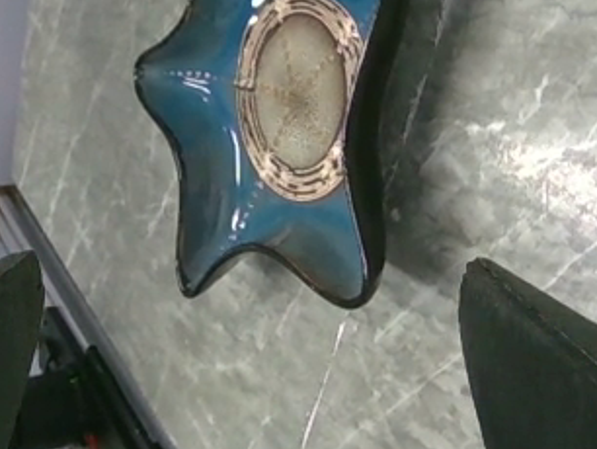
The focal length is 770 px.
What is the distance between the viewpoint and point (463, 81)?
299 mm

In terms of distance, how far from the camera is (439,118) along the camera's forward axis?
31.0 cm

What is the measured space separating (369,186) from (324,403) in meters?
0.130

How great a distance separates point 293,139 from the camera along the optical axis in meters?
0.378

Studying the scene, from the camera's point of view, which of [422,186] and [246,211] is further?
[246,211]

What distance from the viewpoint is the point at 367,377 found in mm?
362

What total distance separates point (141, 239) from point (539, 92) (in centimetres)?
34.5

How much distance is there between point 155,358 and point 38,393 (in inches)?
5.05

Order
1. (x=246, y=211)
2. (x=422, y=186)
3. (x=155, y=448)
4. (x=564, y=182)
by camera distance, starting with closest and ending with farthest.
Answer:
1. (x=564, y=182)
2. (x=422, y=186)
3. (x=246, y=211)
4. (x=155, y=448)

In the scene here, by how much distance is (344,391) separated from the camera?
37.7cm

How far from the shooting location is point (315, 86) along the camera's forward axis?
360 mm

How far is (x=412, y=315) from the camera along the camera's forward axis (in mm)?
334

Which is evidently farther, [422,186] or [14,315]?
[422,186]

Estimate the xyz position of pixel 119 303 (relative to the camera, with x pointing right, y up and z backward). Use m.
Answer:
(-0.137, -0.060, -0.588)

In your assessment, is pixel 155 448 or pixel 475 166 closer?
pixel 475 166

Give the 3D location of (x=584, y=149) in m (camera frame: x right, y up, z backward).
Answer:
(0.096, 0.025, -0.260)

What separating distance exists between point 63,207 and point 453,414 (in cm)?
45.6

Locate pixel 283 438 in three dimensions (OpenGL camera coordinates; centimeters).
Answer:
(-0.8, -11.5, -42.3)

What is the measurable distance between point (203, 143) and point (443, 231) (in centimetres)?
15.6

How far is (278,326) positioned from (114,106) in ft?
0.797

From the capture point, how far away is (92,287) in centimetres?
63.2

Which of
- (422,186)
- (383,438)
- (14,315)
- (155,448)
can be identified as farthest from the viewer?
(155,448)

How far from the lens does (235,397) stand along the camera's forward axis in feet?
1.510
